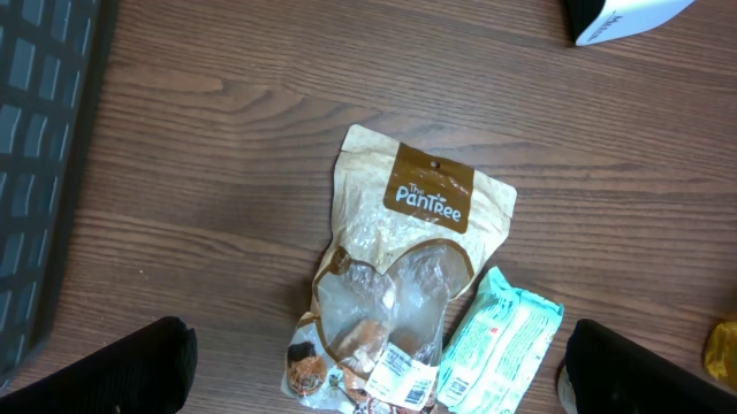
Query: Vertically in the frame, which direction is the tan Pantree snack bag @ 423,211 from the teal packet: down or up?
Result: up
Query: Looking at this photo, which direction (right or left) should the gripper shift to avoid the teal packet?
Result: left
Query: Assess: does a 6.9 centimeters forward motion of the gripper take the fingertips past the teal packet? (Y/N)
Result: N
